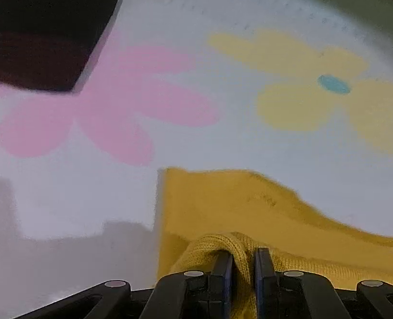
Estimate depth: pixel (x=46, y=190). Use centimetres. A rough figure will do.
~24 cm.
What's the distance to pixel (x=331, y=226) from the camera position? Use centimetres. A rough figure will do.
~27 cm.
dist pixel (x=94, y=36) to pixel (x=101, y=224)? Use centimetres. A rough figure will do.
~23 cm.
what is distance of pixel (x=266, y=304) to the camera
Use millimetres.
~102 mm.
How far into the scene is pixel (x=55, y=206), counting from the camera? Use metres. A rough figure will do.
~0.23 m.
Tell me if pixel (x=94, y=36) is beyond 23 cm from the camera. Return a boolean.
True
